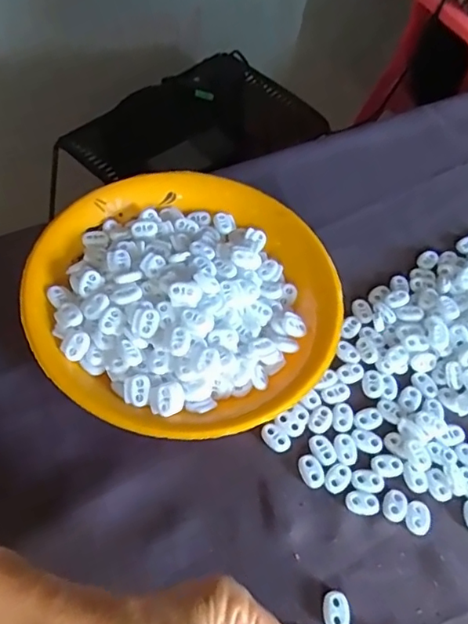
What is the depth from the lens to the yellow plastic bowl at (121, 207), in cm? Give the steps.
Opposite edges: (19, 304), (343, 304)
True size across the view ~ 25.8 cm
Apparent size = 343 - 19 = 324 px
Focal length ~ 550 px
Depth = focal length * true size / apparent size = 550 * 25.8 / 324 = 43.8 cm
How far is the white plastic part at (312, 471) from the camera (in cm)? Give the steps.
Opposite edges: (303, 455), (319, 487)
True size across the view ~ 2.5 cm
Apparent size = sqrt((319 - 303)**2 + (487 - 455)**2) = 36 px
Depth = focal length * true size / apparent size = 550 * 2.5 / 36 = 38.2 cm
